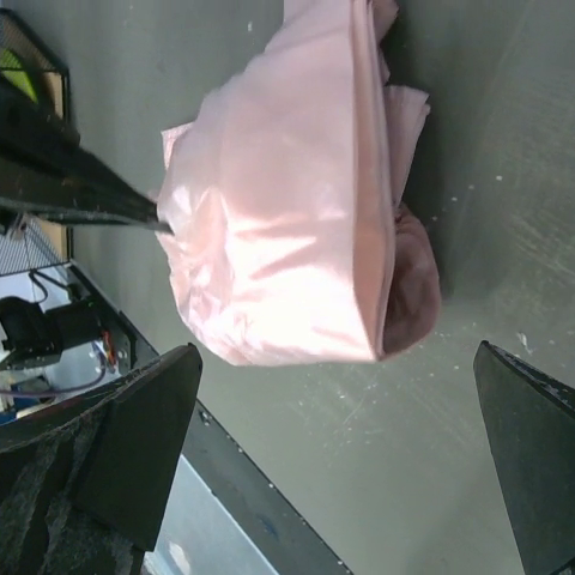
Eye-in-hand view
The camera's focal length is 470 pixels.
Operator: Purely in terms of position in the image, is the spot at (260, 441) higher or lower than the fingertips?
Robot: lower
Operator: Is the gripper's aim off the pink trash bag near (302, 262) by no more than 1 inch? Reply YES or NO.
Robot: NO
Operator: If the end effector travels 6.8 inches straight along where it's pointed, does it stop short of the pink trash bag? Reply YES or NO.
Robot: NO
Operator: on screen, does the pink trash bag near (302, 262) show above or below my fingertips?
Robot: above
